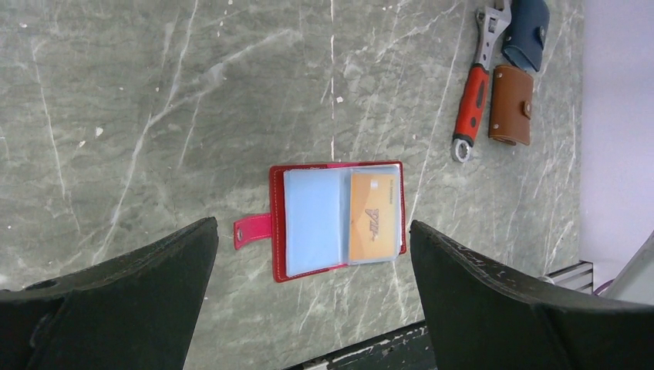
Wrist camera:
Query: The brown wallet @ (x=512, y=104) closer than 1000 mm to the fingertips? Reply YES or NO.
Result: YES
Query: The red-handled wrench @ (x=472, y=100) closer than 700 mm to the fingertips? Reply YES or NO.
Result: YES
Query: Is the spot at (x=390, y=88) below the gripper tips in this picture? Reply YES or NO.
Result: NO
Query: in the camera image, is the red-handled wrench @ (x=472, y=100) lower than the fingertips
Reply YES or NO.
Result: NO
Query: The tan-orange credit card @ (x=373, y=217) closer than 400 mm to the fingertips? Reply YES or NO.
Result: YES
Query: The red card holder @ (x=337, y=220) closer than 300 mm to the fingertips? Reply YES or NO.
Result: YES
